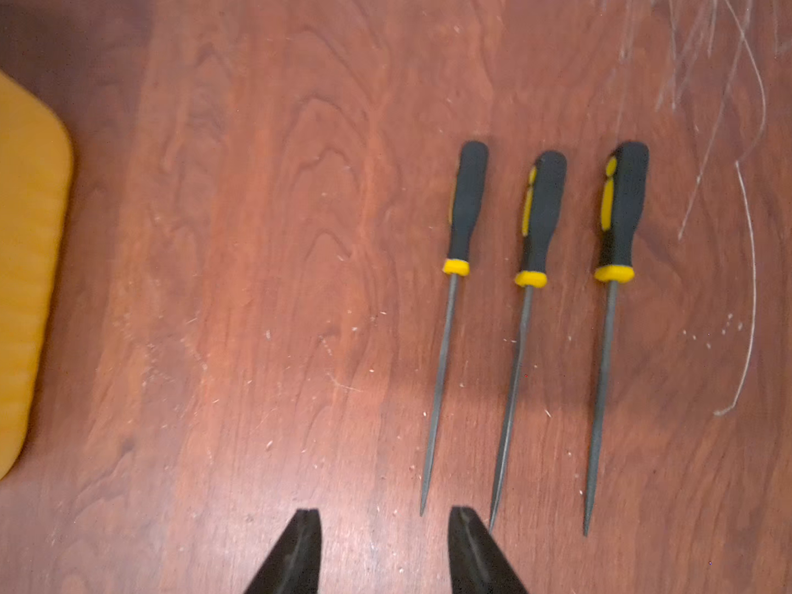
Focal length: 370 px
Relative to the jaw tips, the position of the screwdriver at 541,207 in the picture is higher.
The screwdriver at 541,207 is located 15 centimetres from the end effector's fingertips.
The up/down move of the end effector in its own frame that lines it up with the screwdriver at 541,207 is 5 centimetres up.
